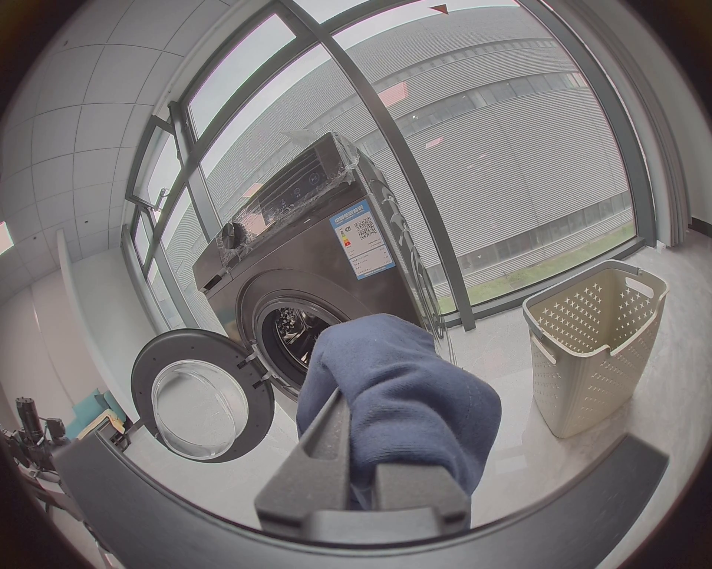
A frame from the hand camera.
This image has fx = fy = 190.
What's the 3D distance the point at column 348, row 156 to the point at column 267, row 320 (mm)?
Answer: 423mm
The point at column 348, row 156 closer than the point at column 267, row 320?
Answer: yep
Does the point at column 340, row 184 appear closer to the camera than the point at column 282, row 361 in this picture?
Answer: yep
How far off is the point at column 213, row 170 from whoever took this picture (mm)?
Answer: 1258mm
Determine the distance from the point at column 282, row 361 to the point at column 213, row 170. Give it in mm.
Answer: 1723mm
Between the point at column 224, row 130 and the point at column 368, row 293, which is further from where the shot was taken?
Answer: the point at column 224, row 130
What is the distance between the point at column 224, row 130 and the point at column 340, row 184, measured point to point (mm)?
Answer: 1728mm
